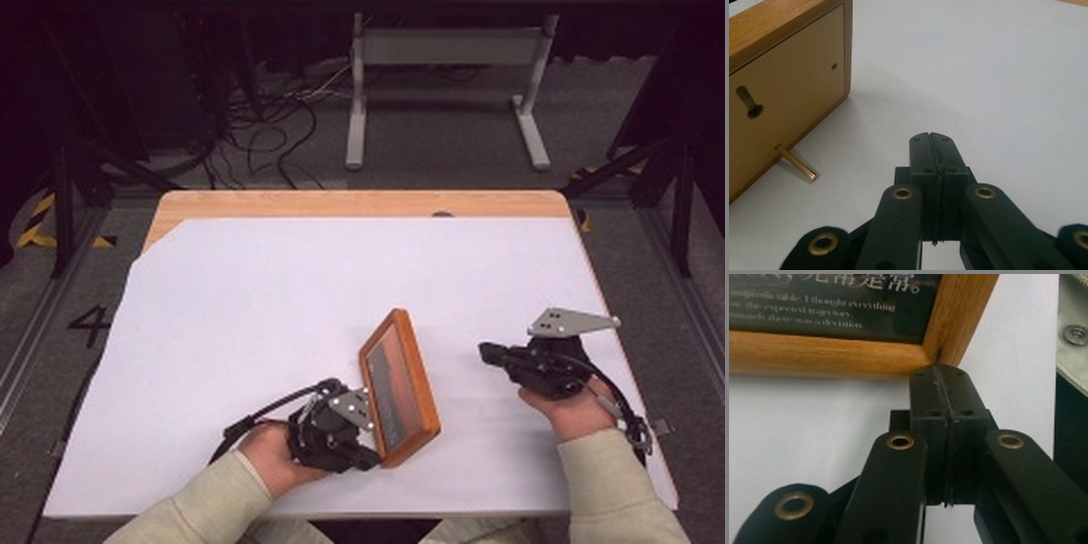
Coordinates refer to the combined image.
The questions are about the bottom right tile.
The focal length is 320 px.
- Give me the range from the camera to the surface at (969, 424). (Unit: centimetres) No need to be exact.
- The surface at (969, 424) has a depth from the camera of 8 centimetres.
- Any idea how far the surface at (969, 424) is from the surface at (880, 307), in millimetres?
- The 3D distance between the surface at (969, 424) and the surface at (880, 307) comes to 43 millimetres.
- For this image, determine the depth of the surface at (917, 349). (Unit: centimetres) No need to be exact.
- The distance between the lens and the surface at (917, 349) is 10 centimetres.
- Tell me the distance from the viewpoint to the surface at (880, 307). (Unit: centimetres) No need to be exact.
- The z-distance from the camera to the surface at (880, 307) is 9 centimetres.
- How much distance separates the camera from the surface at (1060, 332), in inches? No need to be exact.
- Looking through the camera, the surface at (1060, 332) is about 8 inches away.
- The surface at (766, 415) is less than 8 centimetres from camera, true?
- no
